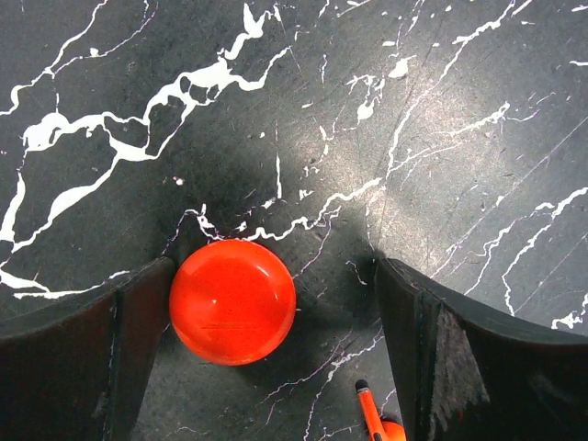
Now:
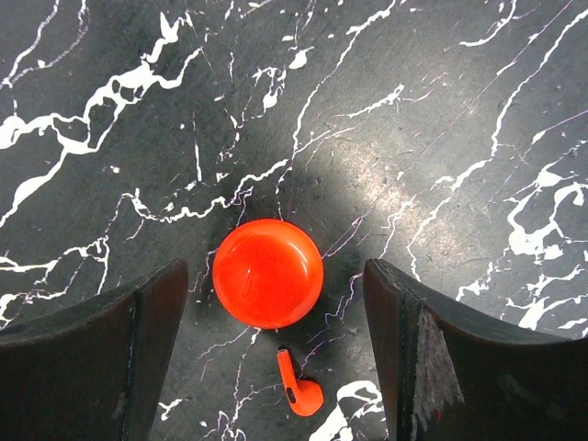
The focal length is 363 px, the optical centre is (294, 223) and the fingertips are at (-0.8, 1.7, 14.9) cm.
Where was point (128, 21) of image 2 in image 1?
[204, 10]
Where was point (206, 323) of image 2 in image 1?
[277, 360]
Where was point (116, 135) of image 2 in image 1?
[181, 141]
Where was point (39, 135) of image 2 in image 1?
[85, 136]
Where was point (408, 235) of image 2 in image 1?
[504, 264]
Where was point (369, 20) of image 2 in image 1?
[478, 31]
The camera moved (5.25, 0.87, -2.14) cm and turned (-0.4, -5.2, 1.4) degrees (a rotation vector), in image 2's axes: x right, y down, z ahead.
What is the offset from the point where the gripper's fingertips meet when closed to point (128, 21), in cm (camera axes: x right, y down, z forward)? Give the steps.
Same point in image 1: (204, 10)
Lens distortion: small
With the camera's turn undone = (204, 10) rotated by (0.4, 5.2, -1.4) degrees = (233, 12)
Parallax in x = 233 - 128 = 105 px
Pixels from centre = 233 - 294 = -61 px
Depth = (focal length · move right - pixels from centre · move ahead) / parallax = (363 · 5.25 - (-61) · (-2.14)) / 105 = (1905.75 - 130.54) / 105 = 1775.21 / 105 = 16.9 cm
Right of the camera ≈ -7.9 cm
Down from the camera ≈ -9.5 cm
Offset = (right, down, depth) - fingertips = (-7.9, -9.5, 16.9) - (-0.8, 1.7, 14.9) = (-7.1, -11.2, 2.0) cm
Is that point where the fingertips would close? no
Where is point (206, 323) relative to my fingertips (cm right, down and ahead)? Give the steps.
Same point in image 1: (277, 360)
Lens distortion: small
With the camera's turn undone = (277, 360) rotated by (0.4, 5.2, -1.4) degrees = (313, 357)
Parallax in x = 313 - 206 = 107 px
Pixels from centre = 313 - 294 = 19 px
Depth = (focal length · move right - pixels from centre · move ahead) / parallax = (363 · 5.25 - 19 · (-2.14)) / 107 = (1905.75 - (-40.66)) / 107 = 1946.41 / 107 = 18.2 cm
Right of the camera = (x - centre x) · depth / focal length = (206 - 294) · 18.2 / 363 = -4.4 cm
Down from the camera = (y - centre y) · depth / focal length = (323 - 223) · 18.2 / 363 = 5.0 cm
Offset = (right, down, depth) - fingertips = (-4.4, 5.0, 18.2) - (-0.8, 1.7, 14.9) = (-3.6, 3.3, 3.3) cm
Is that point where the fingertips would close? no
